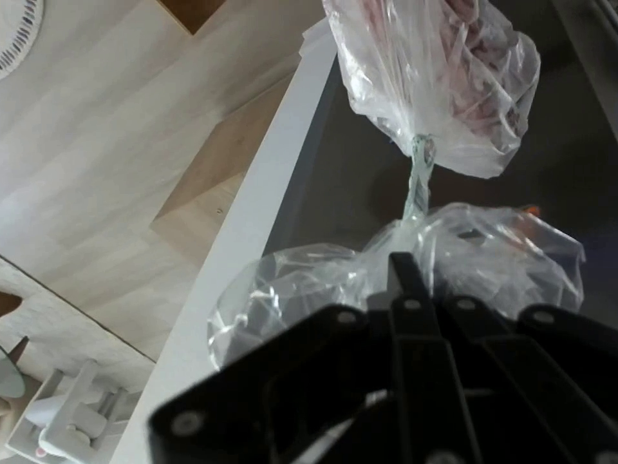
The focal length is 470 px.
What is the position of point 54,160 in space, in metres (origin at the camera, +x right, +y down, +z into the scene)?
(-1.135, -0.321, 2.149)

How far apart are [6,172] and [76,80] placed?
75.0cm

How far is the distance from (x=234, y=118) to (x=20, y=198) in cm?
125.9

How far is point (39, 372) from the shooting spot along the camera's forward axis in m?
3.832

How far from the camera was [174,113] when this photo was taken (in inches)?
73.61

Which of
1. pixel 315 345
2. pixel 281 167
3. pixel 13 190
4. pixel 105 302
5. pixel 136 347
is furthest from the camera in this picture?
pixel 136 347

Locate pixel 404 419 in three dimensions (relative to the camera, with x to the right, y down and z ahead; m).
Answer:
(0.016, 0.031, 0.078)

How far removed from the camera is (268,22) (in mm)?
1593

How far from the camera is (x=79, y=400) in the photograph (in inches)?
138.02

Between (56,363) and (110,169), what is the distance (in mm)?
2252

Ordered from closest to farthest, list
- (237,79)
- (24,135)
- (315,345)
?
(315,345)
(237,79)
(24,135)

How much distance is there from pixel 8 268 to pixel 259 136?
2.166 meters

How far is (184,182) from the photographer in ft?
5.747

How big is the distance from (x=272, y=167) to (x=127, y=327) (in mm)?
2435

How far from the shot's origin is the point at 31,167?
7.278 feet

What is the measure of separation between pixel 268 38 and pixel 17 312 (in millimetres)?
2665

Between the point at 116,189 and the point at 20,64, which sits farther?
the point at 116,189

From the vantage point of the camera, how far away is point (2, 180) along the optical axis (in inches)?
91.36

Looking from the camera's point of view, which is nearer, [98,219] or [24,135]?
[24,135]

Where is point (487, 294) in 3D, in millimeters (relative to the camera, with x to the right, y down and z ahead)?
(58, 20, 151)

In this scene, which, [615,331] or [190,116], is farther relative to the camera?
[190,116]

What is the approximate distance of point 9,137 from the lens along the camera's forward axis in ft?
6.923

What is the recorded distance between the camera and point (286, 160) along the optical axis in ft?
3.489
